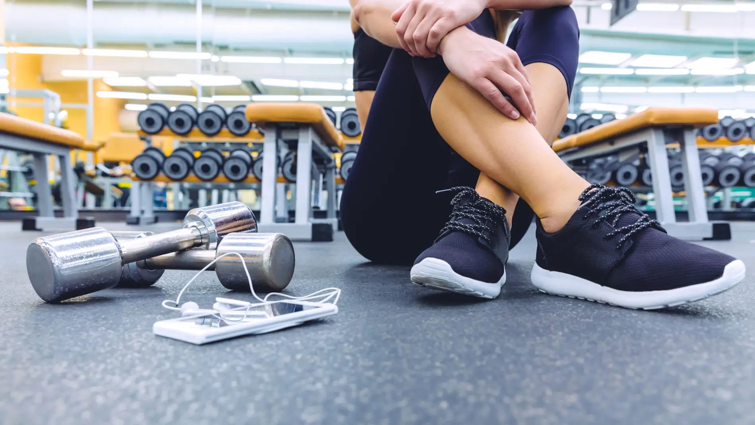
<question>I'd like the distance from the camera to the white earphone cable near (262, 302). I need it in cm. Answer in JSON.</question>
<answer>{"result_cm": 48.4}</answer>
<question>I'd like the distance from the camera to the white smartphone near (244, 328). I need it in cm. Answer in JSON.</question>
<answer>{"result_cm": 39.4}</answer>
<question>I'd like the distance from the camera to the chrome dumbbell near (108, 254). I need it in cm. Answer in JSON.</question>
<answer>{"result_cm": 51.0}</answer>
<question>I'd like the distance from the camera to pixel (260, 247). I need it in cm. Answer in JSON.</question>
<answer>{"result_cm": 54.5}</answer>
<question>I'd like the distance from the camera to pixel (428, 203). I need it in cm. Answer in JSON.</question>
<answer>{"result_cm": 71.5}</answer>
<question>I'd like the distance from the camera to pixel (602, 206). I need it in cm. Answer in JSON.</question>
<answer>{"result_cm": 47.8}</answer>
